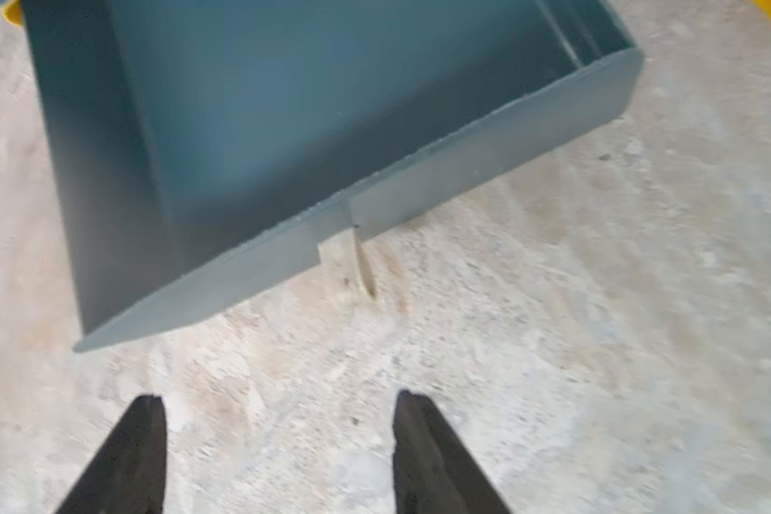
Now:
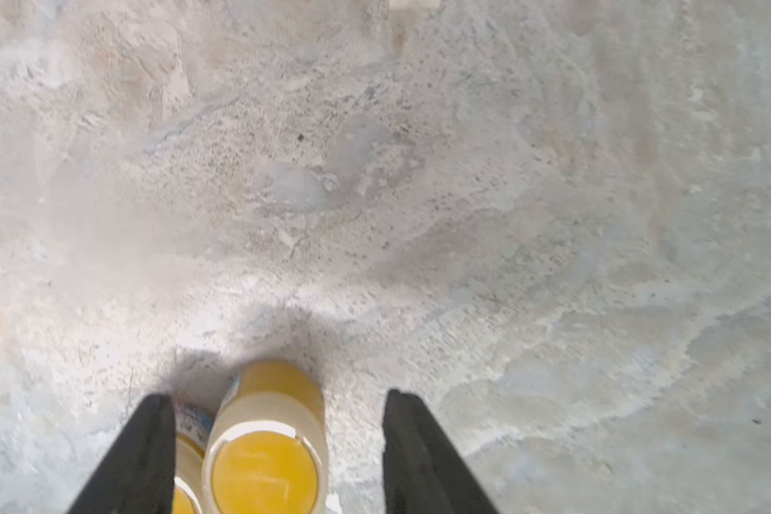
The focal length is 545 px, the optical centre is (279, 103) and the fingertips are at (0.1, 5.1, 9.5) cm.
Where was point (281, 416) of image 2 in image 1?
out of view
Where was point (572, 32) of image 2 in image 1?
[547, 243]
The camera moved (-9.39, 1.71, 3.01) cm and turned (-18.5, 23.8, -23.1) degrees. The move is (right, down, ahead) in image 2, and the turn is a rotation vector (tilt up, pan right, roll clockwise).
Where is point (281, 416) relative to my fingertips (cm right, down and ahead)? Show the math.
Same point in image 1: out of view, so can't triangulate
Depth by eye ≈ 14.7 cm
Right of the camera ≈ 0.1 cm
Down from the camera ≈ 7.9 cm
From the fingertips = (right, down, depth) - fingertips = (0.1, 7.9, 14.7) - (0.1, 5.1, 9.5) = (0.0, 2.8, 5.2) cm
Between the fingers? no
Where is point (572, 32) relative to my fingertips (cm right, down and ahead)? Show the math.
Same point in image 1: (547, 243)
Lens distortion: small
Without the rotation = (547, 243) rotated by (18.5, -23.8, 23.1) degrees = (268, 101)
Parallax in x = 268 - 572 = -304 px
Pixels from centre = 268 - 279 = -11 px
Depth = (focal length × move right - pixels from centre × move ahead) / parallax = (545 × (-9.39) - (-11) × 3.01) / (-304) = (-5117.55 - (-33.11)) / (-304) = -5084.44 / (-304) = 16.7 cm
Right of the camera ≈ 9.0 cm
Down from the camera ≈ -2.0 cm
From the fingertips = (right, down, depth) - fingertips = (9.0, -2.0, 16.7) - (0.1, 5.1, 9.5) = (8.9, -7.1, 7.2) cm
Between the fingers? no
